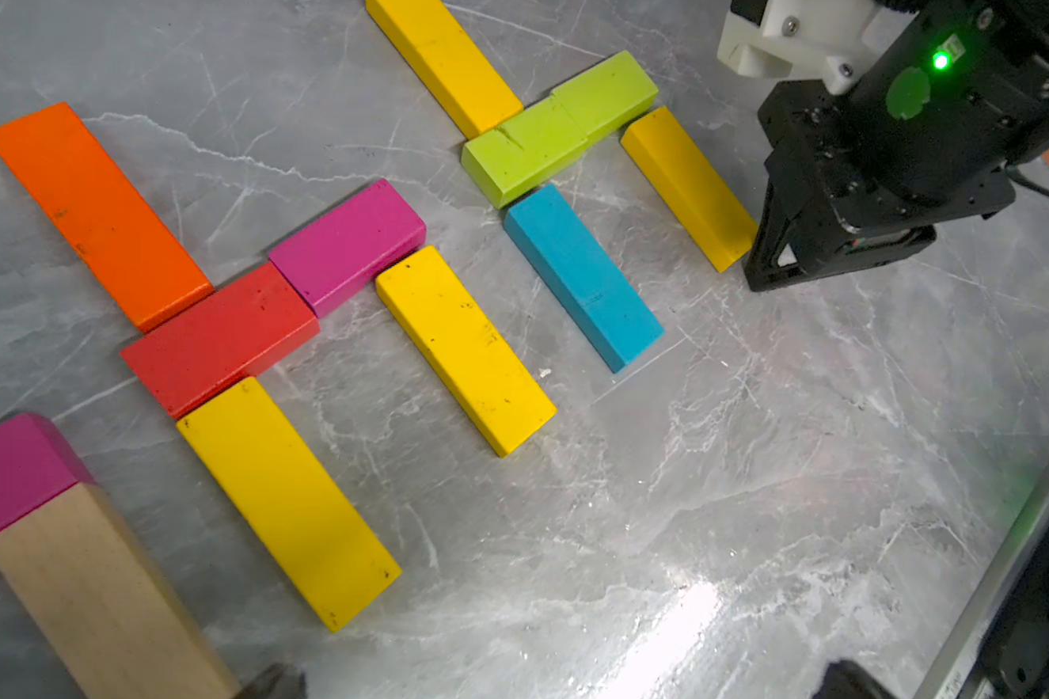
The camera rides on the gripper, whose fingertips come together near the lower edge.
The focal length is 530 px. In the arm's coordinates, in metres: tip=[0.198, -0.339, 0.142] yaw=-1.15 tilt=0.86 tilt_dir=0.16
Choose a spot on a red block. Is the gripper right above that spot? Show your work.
Red block: at (252, 322)
Spot straight below the gripper: (478, 635)
Gap right in the picture: about -0.096 m
Gap up in the picture: about 0.106 m
Picture right, in the arm's axes = (cos(yaw), sin(yaw)) = (cos(-1.15), sin(-1.15)) = (0.408, -0.913)
Picture up, in the arm's axes = (-sin(yaw), cos(yaw)) = (0.913, 0.408)
Move = gap right * picture right + gap up * picture up = -0.096 * (0.408, -0.913) + 0.106 * (0.913, 0.408) = (0.058, 0.131) m
Goal = tip + move = (0.198, -0.339) + (0.058, 0.131) = (0.256, -0.208) m
Length of the move = sqrt(0.058^2 + 0.131^2) = 0.143 m
Lined up (within 0.02 m)? 0.143 >= 0.02, so no
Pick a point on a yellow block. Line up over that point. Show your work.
Yellow block: at (263, 465)
Spot straight below the gripper: (478, 635)
Gap right in the picture: about -0.084 m
Gap up in the picture: about 0.056 m
Picture right, in the arm's axes = (cos(yaw), sin(yaw)) = (cos(-1.15), sin(-1.15)) = (0.408, -0.913)
Picture up, in the arm's axes = (-sin(yaw), cos(yaw)) = (0.913, 0.408)
Move = gap right * picture right + gap up * picture up = -0.084 * (0.408, -0.913) + 0.056 * (0.913, 0.408) = (0.017, 0.100) m
Goal = tip + move = (0.198, -0.339) + (0.017, 0.100) = (0.215, -0.239) m
Length of the move = sqrt(0.017^2 + 0.100^2) = 0.101 m
Lined up before the move (within 0.02 m)? 0.101 >= 0.02, so no
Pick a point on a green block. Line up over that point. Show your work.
Green block: at (611, 92)
Spot straight below the gripper: (478, 635)
Gap right in the picture: about 0.052 m
Gap up in the picture: about 0.256 m
Picture right, in the arm's axes = (cos(yaw), sin(yaw)) = (cos(-1.15), sin(-1.15)) = (0.408, -0.913)
Picture up, in the arm's axes = (-sin(yaw), cos(yaw)) = (0.913, 0.408)
Move = gap right * picture right + gap up * picture up = 0.052 * (0.408, -0.913) + 0.256 * (0.913, 0.408) = (0.255, 0.057) m
Goal = tip + move = (0.198, -0.339) + (0.255, 0.057) = (0.453, -0.282) m
Length of the move = sqrt(0.255^2 + 0.057^2) = 0.261 m
Lined up before the move (within 0.02 m)? 0.261 >= 0.02, so no
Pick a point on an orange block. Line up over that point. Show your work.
Orange block: at (47, 144)
Spot straight below the gripper: (478, 635)
Gap right in the picture: about -0.176 m
Gap up in the picture: about 0.165 m
Picture right, in the arm's axes = (cos(yaw), sin(yaw)) = (cos(-1.15), sin(-1.15)) = (0.408, -0.913)
Picture up, in the arm's axes = (-sin(yaw), cos(yaw)) = (0.913, 0.408)
Move = gap right * picture right + gap up * picture up = -0.176 * (0.408, -0.913) + 0.165 * (0.913, 0.408) = (0.079, 0.228) m
Goal = tip + move = (0.198, -0.339) + (0.079, 0.228) = (0.277, -0.111) m
Length of the move = sqrt(0.079^2 + 0.228^2) = 0.241 m
Lined up before the move (within 0.02 m)? 0.241 >= 0.02, so no
